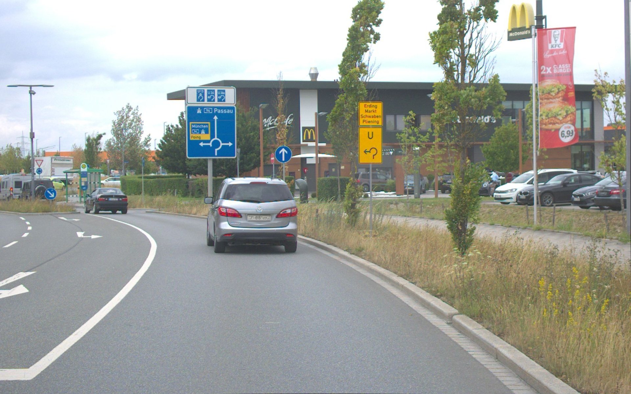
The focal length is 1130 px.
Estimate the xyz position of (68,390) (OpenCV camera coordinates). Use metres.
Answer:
(-1.75, 1.40, 8.03)

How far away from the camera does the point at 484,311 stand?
11.4 m

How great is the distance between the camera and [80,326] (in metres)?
11.5

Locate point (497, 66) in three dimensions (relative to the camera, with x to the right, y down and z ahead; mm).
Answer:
(3116, -2124, 19031)

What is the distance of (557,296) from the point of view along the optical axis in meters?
11.1

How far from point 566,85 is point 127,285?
80.4 ft

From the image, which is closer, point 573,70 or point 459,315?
point 459,315

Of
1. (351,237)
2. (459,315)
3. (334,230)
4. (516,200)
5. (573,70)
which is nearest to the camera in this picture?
(459,315)

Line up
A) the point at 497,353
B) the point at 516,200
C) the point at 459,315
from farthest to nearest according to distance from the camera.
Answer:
the point at 516,200 > the point at 459,315 > the point at 497,353

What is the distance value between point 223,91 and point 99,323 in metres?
44.6

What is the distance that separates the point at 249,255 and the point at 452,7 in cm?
662

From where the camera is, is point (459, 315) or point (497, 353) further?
point (459, 315)

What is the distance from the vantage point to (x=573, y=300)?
11.2m

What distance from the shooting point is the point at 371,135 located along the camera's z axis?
90.1 ft

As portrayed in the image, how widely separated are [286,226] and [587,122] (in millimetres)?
17504

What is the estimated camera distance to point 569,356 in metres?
8.35

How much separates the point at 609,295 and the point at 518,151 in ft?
228

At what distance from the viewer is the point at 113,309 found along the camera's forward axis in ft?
42.5

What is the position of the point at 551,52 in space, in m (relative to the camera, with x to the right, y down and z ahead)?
(7.95, -4.65, 37.55)

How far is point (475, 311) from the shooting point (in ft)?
38.8

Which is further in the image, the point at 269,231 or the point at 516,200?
the point at 516,200

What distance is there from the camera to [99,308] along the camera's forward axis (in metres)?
13.1

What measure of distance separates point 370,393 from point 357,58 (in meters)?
22.0
